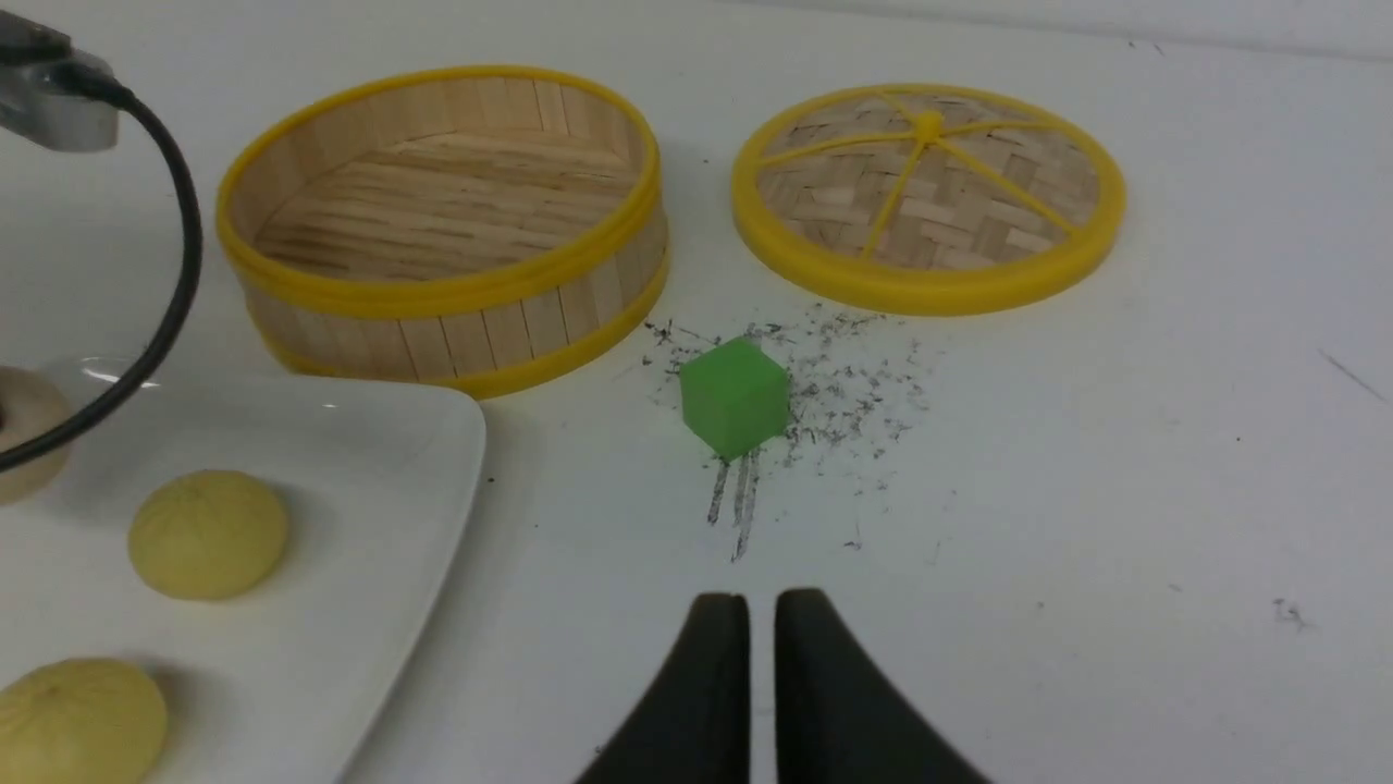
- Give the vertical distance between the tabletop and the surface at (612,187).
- 30 mm
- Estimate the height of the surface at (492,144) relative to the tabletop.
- 29 mm
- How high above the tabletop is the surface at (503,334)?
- 35 mm
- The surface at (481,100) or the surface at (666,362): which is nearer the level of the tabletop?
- the surface at (666,362)
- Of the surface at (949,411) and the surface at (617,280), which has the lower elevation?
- the surface at (949,411)
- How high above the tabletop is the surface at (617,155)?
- 34 mm
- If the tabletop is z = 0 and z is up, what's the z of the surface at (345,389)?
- 21 mm
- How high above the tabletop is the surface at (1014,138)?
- 32 mm
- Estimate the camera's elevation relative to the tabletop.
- 317 mm
